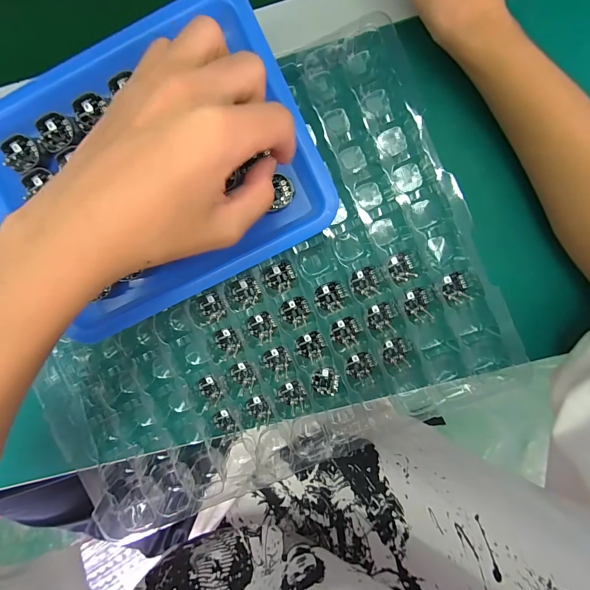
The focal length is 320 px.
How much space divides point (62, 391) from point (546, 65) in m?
0.431

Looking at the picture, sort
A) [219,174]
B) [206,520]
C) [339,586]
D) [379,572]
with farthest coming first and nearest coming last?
[206,520], [379,572], [339,586], [219,174]

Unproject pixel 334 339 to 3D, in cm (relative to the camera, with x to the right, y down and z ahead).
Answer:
(3.2, 3.6, 27.5)

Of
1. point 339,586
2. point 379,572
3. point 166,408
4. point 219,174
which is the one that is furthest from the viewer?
point 166,408

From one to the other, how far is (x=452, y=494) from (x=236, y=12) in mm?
330

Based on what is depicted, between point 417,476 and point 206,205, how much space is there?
22.2 centimetres

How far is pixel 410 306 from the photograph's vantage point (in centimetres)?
26.9

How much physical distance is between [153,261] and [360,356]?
194 millimetres

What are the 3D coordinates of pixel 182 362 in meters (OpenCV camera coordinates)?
(-0.098, 0.057, 0.272)

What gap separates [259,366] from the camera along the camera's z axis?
10.85 inches

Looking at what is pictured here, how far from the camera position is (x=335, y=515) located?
0.939ft

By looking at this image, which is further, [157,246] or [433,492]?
[433,492]

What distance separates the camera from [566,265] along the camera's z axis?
26.6 centimetres

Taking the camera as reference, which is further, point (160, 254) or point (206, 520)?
point (206, 520)

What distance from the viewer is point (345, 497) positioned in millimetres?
280

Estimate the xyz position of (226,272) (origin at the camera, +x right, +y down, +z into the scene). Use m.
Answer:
(-0.050, -0.017, 0.225)

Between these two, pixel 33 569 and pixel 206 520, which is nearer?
pixel 33 569

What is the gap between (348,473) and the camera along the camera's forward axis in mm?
277

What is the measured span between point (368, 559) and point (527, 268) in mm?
260

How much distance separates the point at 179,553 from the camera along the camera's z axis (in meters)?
0.292

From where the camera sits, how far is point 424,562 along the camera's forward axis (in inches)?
8.57

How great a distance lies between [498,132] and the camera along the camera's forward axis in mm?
247

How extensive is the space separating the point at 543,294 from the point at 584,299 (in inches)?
1.07
